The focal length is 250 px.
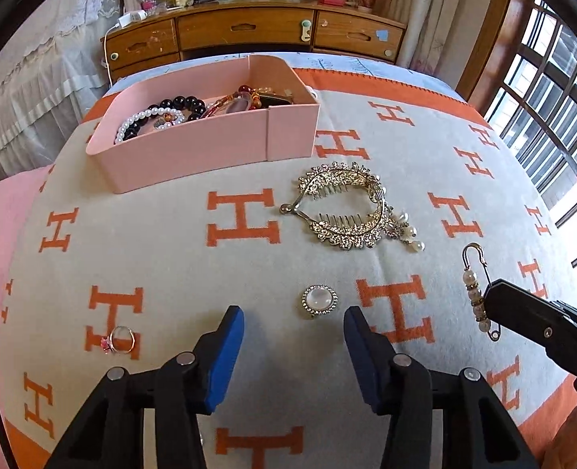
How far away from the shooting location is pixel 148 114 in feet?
0.665

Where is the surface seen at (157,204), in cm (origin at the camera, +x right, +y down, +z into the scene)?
(-9.5, -2.3, 16.1)

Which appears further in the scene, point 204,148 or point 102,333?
point 204,148

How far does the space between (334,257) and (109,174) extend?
0.174 m

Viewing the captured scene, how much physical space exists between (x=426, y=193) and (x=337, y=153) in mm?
83

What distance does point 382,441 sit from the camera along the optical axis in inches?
3.52

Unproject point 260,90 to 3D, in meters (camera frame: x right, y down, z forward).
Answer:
(-0.032, -0.165, 0.245)

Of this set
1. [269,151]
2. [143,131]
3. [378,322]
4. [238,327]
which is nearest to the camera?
[238,327]

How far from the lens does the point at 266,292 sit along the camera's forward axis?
0.133m

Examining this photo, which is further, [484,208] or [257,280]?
[484,208]

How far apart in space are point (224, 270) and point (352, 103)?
9.16 inches

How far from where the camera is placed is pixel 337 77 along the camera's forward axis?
0.950 ft

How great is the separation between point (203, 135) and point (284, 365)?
15.0cm

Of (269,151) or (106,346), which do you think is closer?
(106,346)

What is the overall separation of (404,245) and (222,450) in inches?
6.57

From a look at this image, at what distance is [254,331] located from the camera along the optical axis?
0.121 metres

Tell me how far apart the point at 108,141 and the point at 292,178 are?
169mm

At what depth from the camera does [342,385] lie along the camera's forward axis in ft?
0.353

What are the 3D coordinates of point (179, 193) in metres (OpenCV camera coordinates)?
(-0.080, -0.031, 0.167)

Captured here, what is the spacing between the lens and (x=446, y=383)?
0.059m

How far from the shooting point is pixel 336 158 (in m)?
0.193

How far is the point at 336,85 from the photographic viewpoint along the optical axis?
272 mm

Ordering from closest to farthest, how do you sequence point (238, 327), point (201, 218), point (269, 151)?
point (238, 327)
point (201, 218)
point (269, 151)
